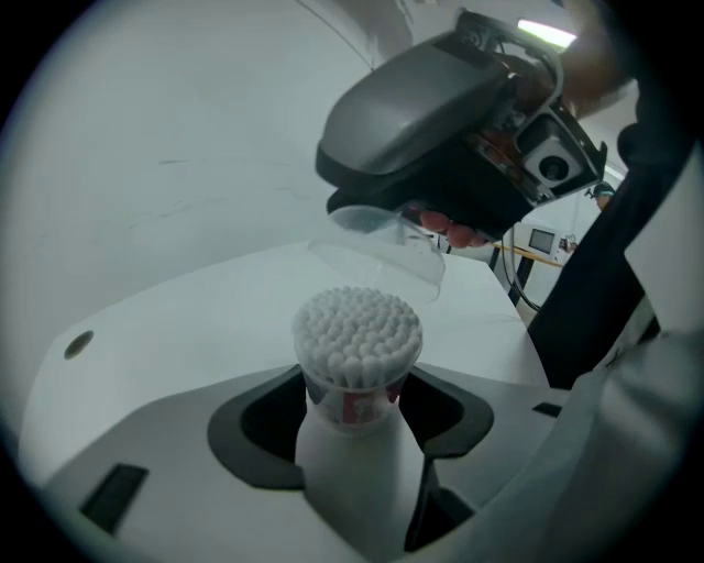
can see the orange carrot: No
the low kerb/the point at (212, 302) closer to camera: Low kerb not visible
cotton swab container pixel: (358, 370)
